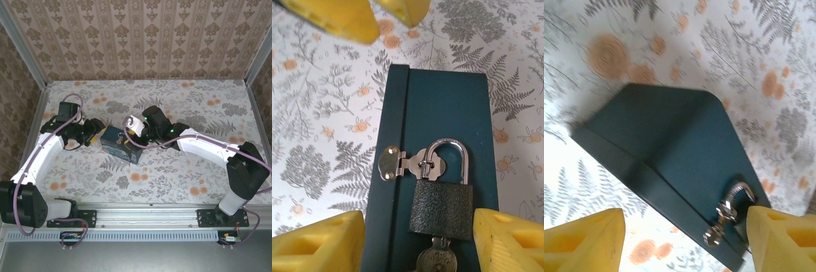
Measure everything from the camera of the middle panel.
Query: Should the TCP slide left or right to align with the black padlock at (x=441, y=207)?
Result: right
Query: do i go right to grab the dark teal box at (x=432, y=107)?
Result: yes
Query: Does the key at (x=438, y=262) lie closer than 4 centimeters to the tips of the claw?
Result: yes
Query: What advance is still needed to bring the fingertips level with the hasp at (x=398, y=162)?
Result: 4 centimeters
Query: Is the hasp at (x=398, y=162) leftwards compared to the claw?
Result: yes
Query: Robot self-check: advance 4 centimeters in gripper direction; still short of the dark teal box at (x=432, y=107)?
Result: yes
